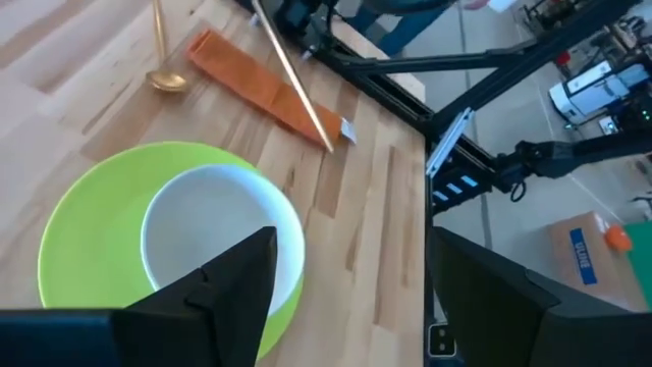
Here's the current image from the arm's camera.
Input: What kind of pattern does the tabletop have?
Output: Wood grain in strips
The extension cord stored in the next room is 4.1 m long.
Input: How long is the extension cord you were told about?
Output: 4.1 m
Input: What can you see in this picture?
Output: Your black gripper is over a wooden table holding a white bowl on a green plate, an orange cloth and gold-coloured utensils, with a cluttered workshop floor beyond.
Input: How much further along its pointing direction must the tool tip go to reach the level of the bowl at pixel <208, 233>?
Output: 0.207 m ahead.
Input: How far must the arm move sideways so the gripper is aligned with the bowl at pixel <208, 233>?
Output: About 0.135 m left, I think.
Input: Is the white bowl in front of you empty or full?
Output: Empty
